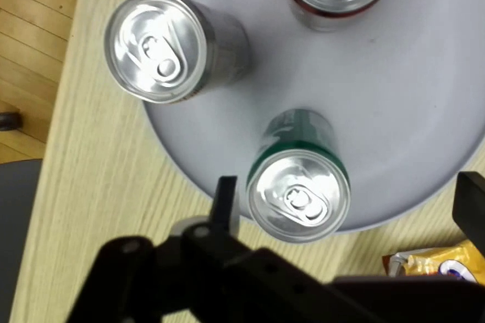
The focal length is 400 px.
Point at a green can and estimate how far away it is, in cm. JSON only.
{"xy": [298, 188], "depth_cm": 21.2}
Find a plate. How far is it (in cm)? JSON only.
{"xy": [401, 76], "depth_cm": 29.5}
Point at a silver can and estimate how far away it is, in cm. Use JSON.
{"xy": [176, 42], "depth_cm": 19.8}
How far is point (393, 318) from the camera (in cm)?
8.6
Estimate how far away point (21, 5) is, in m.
1.014
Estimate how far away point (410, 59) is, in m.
0.291
